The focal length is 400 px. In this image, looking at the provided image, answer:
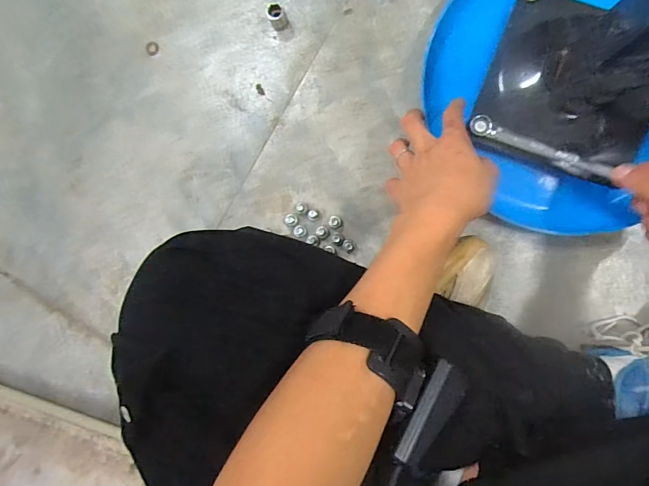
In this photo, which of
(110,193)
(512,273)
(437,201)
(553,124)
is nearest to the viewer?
(437,201)

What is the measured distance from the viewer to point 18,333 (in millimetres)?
518

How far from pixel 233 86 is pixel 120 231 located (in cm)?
22.0

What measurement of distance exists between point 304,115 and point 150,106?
0.189m

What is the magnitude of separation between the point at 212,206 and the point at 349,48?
0.237m

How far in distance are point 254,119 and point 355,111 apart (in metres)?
0.115

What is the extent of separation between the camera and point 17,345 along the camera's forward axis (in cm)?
51.7

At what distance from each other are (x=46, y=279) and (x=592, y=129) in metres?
0.635

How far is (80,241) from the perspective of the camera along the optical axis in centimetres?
50.1

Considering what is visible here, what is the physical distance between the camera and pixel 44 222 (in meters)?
0.500

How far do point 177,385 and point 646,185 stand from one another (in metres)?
0.387

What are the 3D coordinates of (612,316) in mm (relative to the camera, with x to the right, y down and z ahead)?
(298, 76, 418)

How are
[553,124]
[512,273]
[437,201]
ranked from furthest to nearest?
[512,273]
[553,124]
[437,201]

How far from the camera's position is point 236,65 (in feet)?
1.536

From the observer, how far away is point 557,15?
0.390m

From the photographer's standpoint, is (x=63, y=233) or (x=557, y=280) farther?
(x=63, y=233)

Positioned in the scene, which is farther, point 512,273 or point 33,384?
point 33,384

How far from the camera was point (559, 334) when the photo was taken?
42.5 centimetres

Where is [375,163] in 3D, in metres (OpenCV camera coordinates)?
(0.057, -0.089, 0.451)

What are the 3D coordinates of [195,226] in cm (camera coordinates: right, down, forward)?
(-15.2, -2.0, 47.7)

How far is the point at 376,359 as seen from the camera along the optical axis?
22.5 centimetres

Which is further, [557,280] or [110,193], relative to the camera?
[110,193]

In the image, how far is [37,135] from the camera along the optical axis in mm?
494
